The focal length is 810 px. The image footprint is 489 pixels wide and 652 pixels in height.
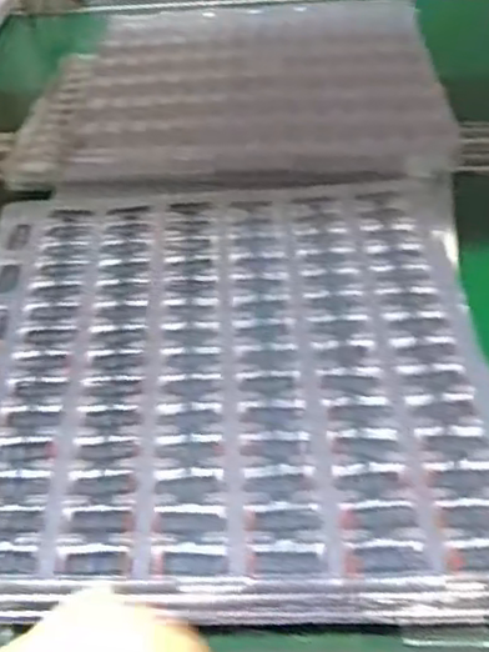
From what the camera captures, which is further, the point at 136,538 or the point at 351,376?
the point at 351,376

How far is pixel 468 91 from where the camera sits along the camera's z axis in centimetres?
164.1

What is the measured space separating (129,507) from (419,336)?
253mm

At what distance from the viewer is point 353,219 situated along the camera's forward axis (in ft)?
2.383

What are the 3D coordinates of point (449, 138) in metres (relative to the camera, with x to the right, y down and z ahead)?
(0.201, -0.188, 0.832)

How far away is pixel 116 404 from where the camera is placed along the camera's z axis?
573 millimetres

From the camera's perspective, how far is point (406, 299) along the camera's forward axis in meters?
0.656

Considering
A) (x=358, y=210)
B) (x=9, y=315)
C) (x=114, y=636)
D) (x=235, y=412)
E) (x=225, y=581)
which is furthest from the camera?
(x=358, y=210)

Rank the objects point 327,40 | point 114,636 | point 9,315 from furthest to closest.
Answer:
1. point 327,40
2. point 9,315
3. point 114,636

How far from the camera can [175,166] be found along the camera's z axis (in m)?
0.821

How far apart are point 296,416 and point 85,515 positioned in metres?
0.159

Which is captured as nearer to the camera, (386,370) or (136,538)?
(136,538)

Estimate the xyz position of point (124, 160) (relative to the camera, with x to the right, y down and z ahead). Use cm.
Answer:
(-12.6, -17.3, 83.3)

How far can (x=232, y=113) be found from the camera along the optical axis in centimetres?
85.0

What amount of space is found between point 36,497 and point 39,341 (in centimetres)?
14.6

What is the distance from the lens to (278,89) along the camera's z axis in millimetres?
905

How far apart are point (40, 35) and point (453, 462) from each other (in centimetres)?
103.6

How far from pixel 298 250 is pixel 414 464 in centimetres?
23.1

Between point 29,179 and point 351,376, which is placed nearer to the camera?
point 351,376

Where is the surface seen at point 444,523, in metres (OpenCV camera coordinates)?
(0.117, 0.117, 0.510)

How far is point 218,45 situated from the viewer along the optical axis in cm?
99.7

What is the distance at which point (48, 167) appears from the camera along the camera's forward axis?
0.857 meters

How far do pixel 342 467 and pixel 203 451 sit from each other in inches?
3.53
